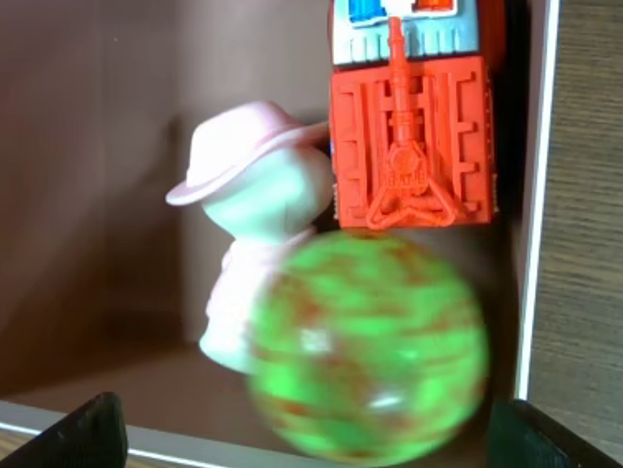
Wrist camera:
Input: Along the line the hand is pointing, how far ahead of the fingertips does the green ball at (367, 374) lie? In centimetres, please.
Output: 4.1 centimetres
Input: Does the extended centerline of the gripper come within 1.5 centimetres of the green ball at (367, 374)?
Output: no
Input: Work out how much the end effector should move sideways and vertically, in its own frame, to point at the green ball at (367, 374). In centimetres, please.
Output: 1.2 centimetres to the right, 2.5 centimetres down
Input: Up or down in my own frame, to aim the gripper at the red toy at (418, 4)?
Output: up
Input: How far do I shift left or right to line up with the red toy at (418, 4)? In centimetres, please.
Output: 2.6 centimetres to the right
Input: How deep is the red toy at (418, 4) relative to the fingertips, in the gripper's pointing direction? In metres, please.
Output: 0.085 metres
